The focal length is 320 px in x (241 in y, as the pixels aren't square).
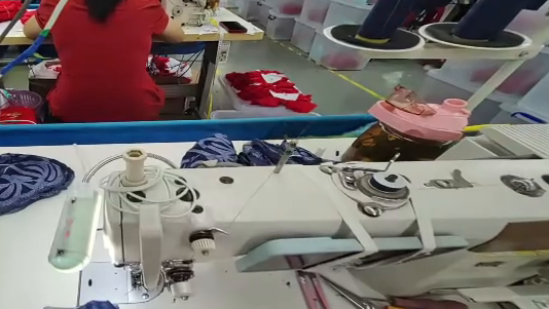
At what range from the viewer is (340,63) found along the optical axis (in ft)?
11.663

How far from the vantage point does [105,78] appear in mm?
921

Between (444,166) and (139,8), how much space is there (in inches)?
36.00

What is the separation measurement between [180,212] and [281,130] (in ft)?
2.105

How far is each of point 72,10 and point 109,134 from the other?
0.530 metres

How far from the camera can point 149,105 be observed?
110.6 centimetres

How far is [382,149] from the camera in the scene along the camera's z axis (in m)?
0.613

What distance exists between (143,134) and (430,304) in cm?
57.9

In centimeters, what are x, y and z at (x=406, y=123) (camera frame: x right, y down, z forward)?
(16.1, -5.5, 54.0)

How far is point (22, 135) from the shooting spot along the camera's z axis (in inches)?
22.00

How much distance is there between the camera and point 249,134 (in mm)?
816

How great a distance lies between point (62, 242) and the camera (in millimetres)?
179

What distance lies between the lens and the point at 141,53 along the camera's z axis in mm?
944

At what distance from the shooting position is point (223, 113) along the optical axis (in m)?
1.730

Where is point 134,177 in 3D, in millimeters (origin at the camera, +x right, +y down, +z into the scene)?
(-94, 21, 211)

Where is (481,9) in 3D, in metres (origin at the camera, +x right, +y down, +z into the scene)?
(0.235, -0.238, 0.543)

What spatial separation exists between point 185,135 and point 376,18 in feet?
1.356
